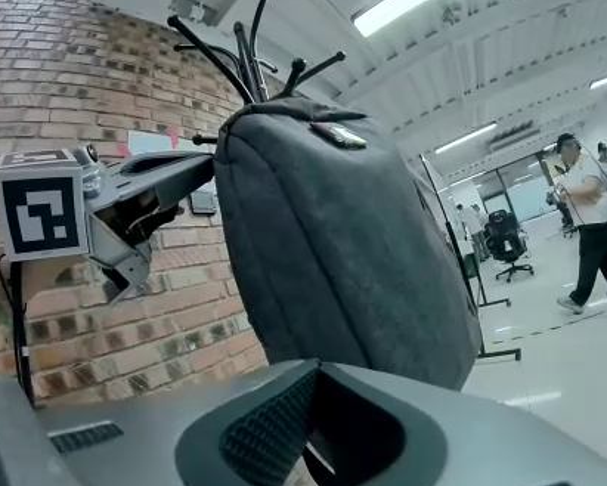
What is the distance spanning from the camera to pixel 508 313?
5.884 feet

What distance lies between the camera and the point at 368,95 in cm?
206.4

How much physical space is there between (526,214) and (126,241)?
5421 mm

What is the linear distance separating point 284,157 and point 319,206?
5.5 cm

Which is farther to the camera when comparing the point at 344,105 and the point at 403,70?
the point at 344,105

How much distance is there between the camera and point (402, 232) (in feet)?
0.590

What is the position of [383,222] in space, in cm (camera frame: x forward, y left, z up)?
(17.6, -6.6, 1.7)

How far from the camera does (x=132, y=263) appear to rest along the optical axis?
18.8 cm

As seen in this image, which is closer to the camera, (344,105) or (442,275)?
(442,275)

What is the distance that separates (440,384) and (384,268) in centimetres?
11.5

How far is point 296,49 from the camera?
4.907 ft

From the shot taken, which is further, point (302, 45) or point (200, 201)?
point (302, 45)

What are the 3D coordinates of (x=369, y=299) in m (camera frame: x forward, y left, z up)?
(0.150, -0.047, -0.040)

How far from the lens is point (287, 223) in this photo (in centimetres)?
16.7

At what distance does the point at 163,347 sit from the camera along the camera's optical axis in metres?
0.508

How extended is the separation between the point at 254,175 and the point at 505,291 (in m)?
3.596

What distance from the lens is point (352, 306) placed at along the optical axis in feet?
0.484

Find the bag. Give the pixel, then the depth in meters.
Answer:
(327, 247), 0.158 meters
